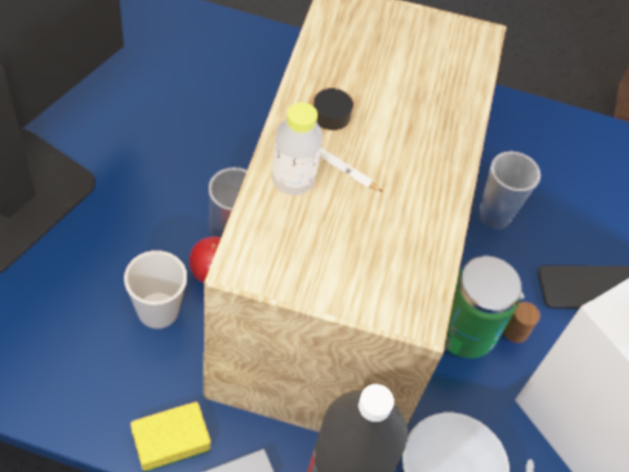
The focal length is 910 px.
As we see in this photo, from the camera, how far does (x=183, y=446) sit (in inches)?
43.70

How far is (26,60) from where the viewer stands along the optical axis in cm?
116.7

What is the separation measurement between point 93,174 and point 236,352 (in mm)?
443

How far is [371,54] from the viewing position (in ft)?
3.77

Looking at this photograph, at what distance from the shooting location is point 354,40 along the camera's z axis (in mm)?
1159

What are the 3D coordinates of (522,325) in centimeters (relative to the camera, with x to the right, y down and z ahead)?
(27.7, 11.9, 123.6)

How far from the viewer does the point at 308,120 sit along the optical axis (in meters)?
0.93

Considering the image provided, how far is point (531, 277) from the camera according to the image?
52.72 inches

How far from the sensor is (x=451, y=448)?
1.18 meters

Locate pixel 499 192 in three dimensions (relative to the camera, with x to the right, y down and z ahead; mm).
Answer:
(261, -62, 1301)

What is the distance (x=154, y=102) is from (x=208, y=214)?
0.25 metres

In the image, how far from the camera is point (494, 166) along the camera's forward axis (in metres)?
1.32

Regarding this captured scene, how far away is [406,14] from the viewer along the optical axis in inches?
47.04

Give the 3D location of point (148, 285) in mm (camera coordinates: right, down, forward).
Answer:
(-226, 67, 1235)
